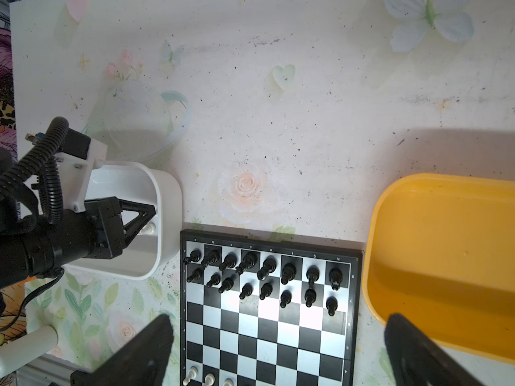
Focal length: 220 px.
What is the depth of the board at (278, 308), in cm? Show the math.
Real span ≈ 28.0 cm
Edge pixels: (181, 308), (357, 308)
Span in pixels = 357 - 181 = 176 px
Depth = focal length * real span / span in pixels = 220 * 28.0 / 176 = 35.0 cm
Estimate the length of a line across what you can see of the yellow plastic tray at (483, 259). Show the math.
Real span ≈ 16.3 cm
Edge pixels: (479, 355), (497, 180)
Span in pixels = sqrt((497 - 479)^2 + (355 - 180)^2) = 176 px
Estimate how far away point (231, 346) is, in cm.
35.1
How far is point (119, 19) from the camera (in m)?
0.385
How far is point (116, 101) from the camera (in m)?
0.398
